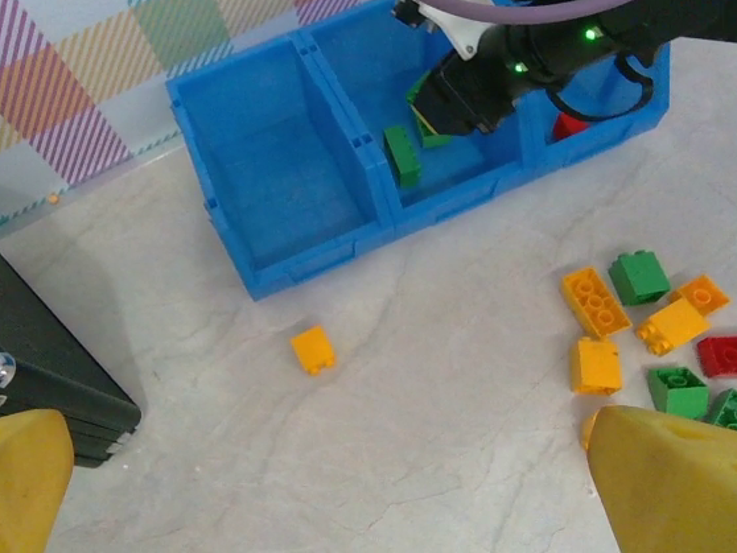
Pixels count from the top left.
Q: Teleop here, how wide is the lone orange lego seen at (313, 349) so I can set the jaws, in m?
A: About 0.033 metres.
